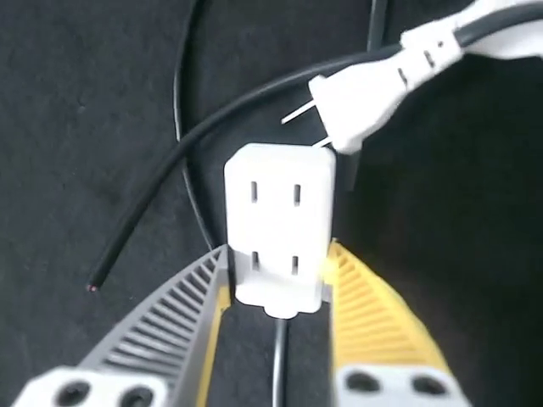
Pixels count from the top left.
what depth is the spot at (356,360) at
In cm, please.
8 centimetres

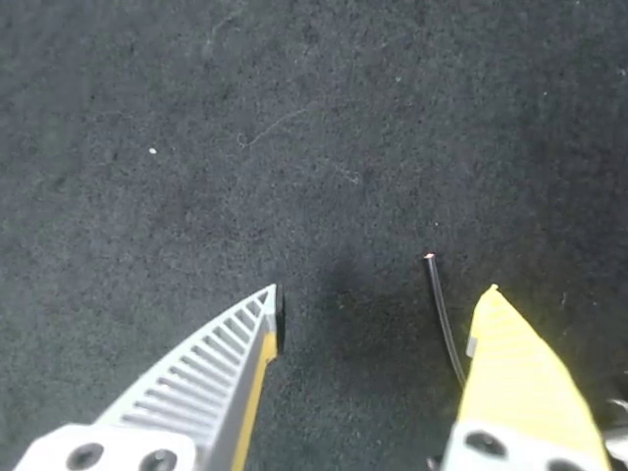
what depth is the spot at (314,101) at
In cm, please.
14 centimetres

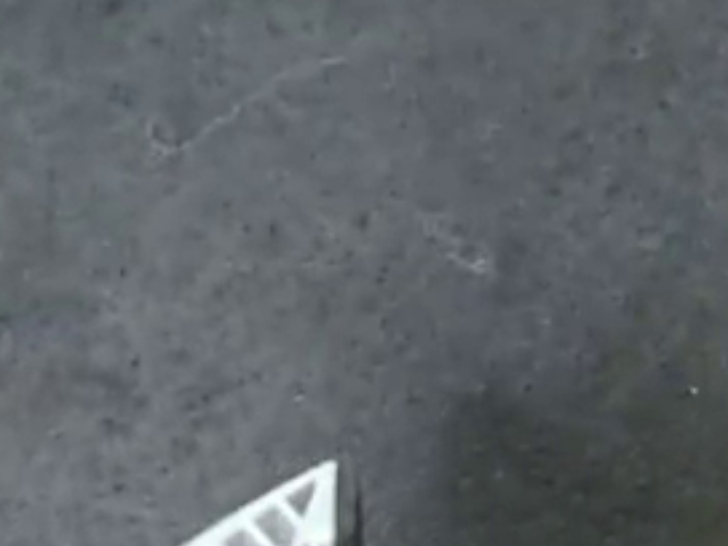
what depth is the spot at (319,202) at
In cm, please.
14 centimetres

